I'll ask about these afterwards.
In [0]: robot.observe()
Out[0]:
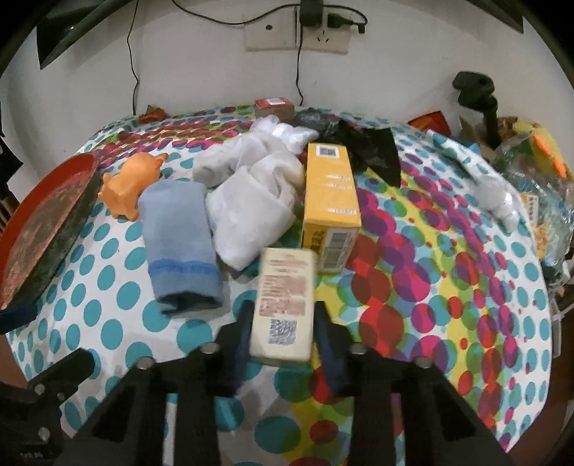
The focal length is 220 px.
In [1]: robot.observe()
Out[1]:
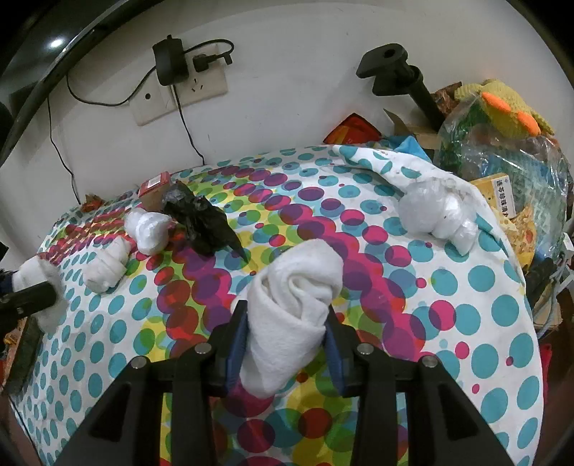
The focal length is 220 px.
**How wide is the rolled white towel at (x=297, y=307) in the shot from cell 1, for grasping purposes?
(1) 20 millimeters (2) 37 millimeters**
2

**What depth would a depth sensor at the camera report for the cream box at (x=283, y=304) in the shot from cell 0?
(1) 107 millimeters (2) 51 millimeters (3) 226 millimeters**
1

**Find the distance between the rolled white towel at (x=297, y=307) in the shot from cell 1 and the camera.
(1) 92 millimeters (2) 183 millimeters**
1

